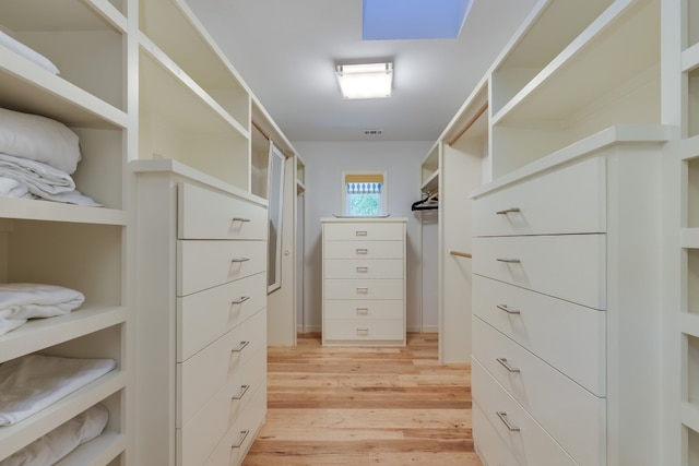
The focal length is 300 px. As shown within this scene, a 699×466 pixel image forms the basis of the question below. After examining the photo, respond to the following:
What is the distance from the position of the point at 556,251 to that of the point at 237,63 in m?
1.95

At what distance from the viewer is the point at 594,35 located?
83cm

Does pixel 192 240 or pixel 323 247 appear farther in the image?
pixel 323 247

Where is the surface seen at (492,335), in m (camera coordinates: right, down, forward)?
(0.54, 0.39, 1.14)

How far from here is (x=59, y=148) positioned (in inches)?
28.8

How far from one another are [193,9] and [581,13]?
1.64 m

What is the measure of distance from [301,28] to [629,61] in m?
1.39

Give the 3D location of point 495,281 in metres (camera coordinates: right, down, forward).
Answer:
(0.55, 0.18, 1.12)

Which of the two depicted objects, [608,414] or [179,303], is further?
[179,303]

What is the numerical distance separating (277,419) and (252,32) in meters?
2.07

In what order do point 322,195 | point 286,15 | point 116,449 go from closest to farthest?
point 116,449, point 286,15, point 322,195

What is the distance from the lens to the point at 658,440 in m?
0.61

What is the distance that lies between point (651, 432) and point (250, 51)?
7.16 ft

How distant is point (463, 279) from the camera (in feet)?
7.74

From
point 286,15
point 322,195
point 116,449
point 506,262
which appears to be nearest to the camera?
point 116,449

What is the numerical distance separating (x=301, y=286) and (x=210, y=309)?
7.62ft

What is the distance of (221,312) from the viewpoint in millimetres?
1071

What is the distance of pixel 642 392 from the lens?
62cm

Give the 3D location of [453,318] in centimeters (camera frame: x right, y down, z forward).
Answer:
(82, 67, 237)

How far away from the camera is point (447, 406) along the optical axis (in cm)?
177

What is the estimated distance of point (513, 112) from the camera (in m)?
1.34

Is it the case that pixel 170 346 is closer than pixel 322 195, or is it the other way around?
pixel 170 346

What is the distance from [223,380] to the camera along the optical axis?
109cm
